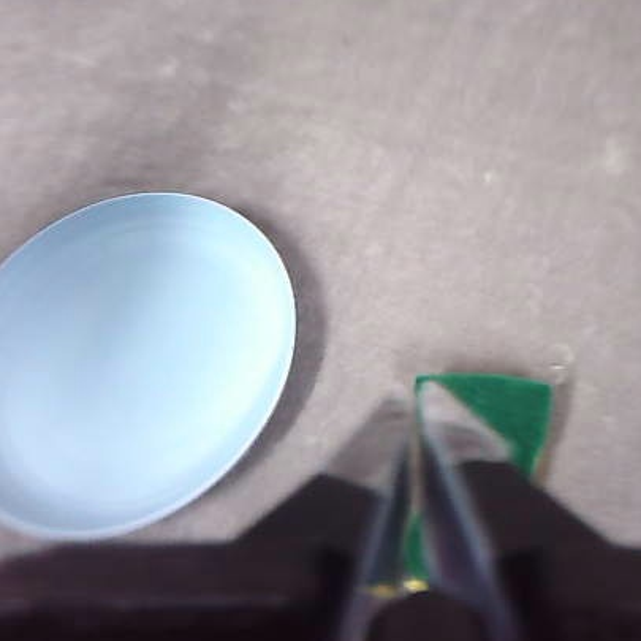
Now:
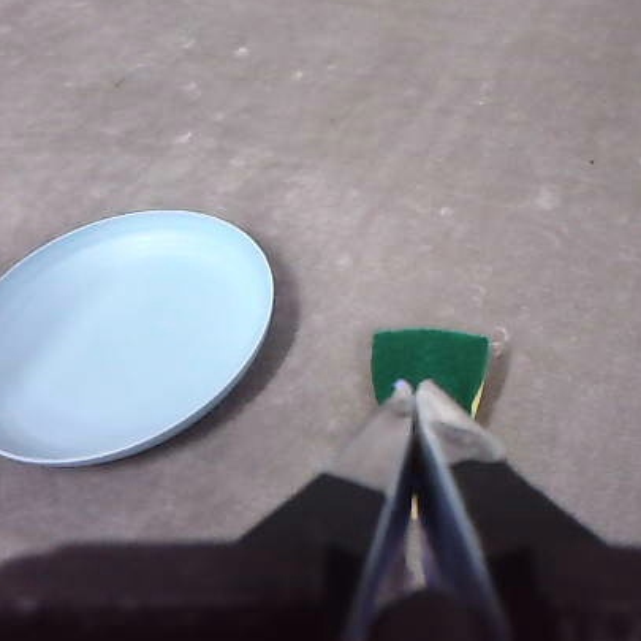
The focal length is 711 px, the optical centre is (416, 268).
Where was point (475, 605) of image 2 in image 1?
on the gripper
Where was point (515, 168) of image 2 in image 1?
[574, 111]
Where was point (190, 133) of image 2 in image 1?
[176, 62]
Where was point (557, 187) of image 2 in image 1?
[629, 140]
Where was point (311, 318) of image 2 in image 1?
[340, 330]
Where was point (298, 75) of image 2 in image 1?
out of view
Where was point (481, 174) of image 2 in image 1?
[533, 122]
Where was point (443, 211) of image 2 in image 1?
[488, 177]
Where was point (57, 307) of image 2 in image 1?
[52, 316]
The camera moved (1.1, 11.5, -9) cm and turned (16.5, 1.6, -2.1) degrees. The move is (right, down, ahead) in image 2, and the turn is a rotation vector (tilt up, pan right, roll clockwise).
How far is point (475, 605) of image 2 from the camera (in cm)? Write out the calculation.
Match in image 1: it moves with the camera, so can't triangulate
Depth ≈ 8.1 cm
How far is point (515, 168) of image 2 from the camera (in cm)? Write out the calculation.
Match in image 1: (574, 111)
Lens distortion: small
With the camera's turn undone = (574, 111) rotated by (-16.5, -1.6, 2.1) degrees = (552, 324)
Shift in y = 324 − 168 = 156 px
Pixels from centre = 324 − 268 = 56 px
Depth = (focal length × move down − pixels from centre × move ahead) ÷ shift = (711 × 11.5 − 56 × (-9)) ÷ 156 = (8176.5 − (-504)) ÷ 156 = 8680.5 ÷ 156 = 55.6 cm
